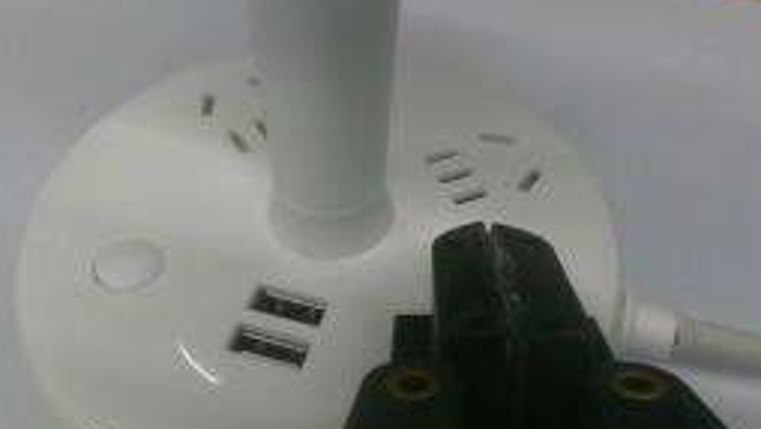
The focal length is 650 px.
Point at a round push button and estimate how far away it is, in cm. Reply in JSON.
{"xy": [130, 262], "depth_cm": 11.8}
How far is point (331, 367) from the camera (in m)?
0.108
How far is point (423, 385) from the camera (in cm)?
7.3
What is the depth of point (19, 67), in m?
0.194
